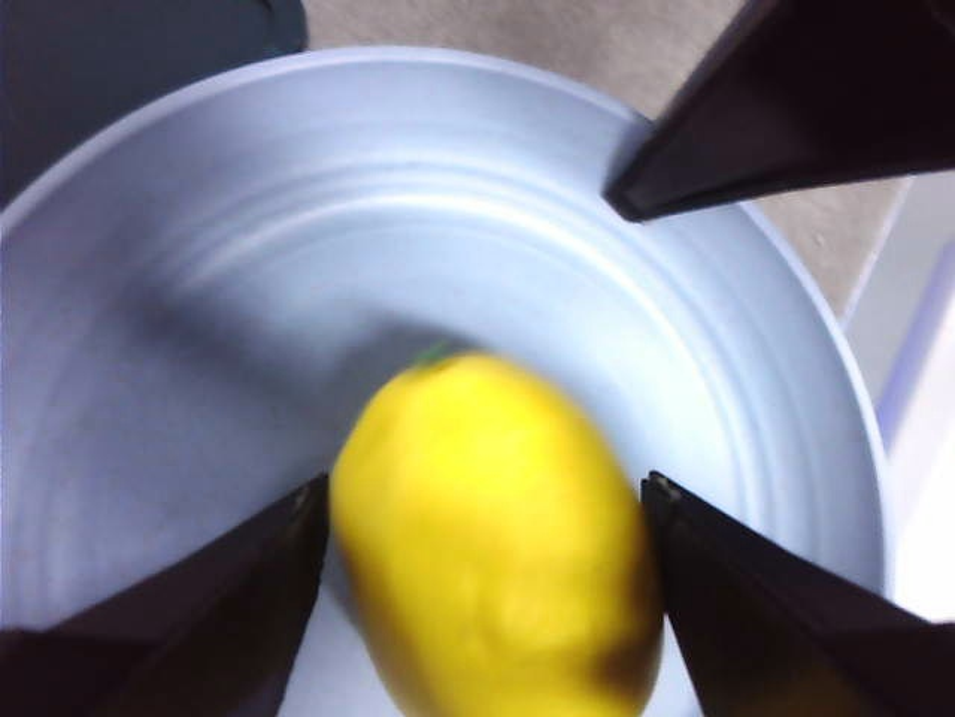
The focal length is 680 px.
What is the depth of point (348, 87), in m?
0.149
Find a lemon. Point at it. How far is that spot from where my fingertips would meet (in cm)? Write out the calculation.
Where the fingertips would meet: at (488, 496), depth ≈ 13.3 cm
Lemon: at (488, 526), depth ≈ 10.7 cm
Forward = object depth - fingertip depth = 10.7 - 13.3 = -2.6 cm
Right of the fingertips ≈ 0.0 cm
Down from the fingertips ≈ 0.0 cm
Distance = √(forward² + right² + down²) = √((-2.6)² + 0.0² + 0.0²) = 2.6 cm
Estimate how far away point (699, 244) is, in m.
0.181
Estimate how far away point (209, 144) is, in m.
0.147
